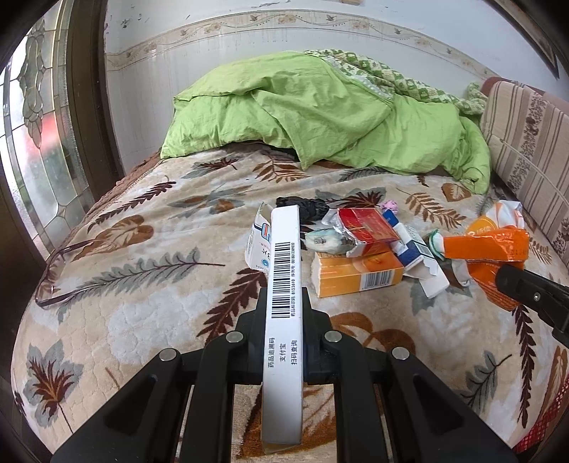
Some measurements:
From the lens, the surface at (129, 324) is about 17.7 centimeters away.
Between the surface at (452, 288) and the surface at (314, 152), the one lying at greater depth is the surface at (314, 152).
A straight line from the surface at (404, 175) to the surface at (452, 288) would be 38.6 centimeters long.
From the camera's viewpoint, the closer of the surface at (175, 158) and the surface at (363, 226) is the surface at (363, 226).
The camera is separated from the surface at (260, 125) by 47.0 centimeters.
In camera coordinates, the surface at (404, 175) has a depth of 50.9 centimeters.
